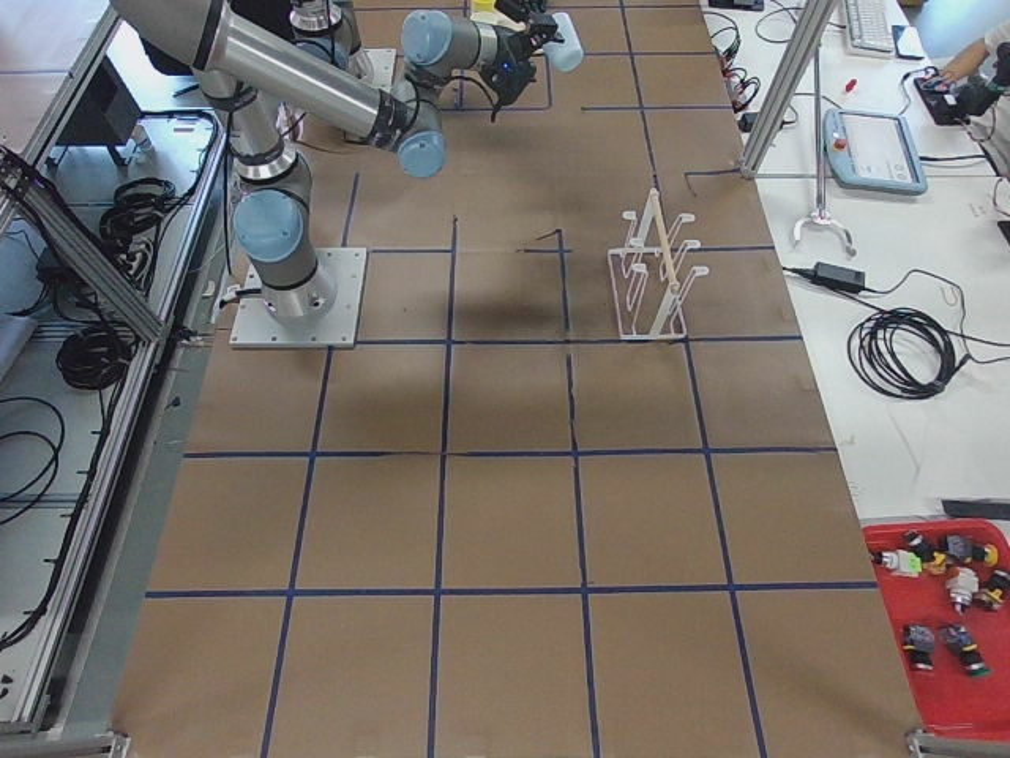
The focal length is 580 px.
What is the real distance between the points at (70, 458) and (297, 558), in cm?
125.4
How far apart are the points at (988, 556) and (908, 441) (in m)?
0.232
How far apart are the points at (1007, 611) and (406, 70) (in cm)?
135.1
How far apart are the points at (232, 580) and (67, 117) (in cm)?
136.9
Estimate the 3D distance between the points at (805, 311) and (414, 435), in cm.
89.9
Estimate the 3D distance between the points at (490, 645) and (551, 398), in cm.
44.3
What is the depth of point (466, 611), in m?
0.931
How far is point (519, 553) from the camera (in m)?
0.976
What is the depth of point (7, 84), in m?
1.558
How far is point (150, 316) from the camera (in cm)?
192.9
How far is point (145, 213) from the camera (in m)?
2.230
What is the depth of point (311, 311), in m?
1.190
